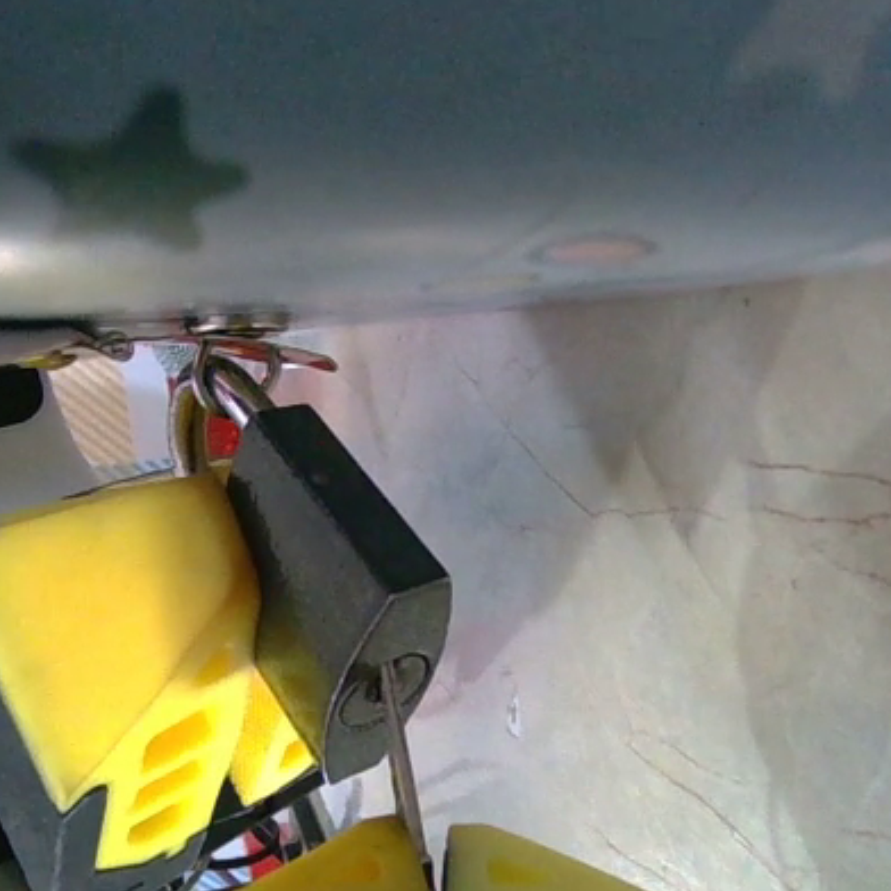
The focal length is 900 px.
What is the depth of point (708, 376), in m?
0.09
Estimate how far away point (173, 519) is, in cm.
10.3
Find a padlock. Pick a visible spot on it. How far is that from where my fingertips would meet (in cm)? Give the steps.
Where the fingertips would meet: pixel (437, 872), depth ~ 9.3 cm
Padlock: pixel (355, 589), depth ~ 10.1 cm
Forward = object depth - fingertip depth = 10.1 - 9.3 = 0.8 cm
Right of the fingertips ~ -0.9 cm
Down from the fingertips ~ -2.9 cm
Distance = sqrt(forward**2 + right**2 + down**2) = sqrt(0.8**2 + (-0.9)**2 + (-2.9)**2) = 3.1 cm
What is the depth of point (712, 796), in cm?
10.3
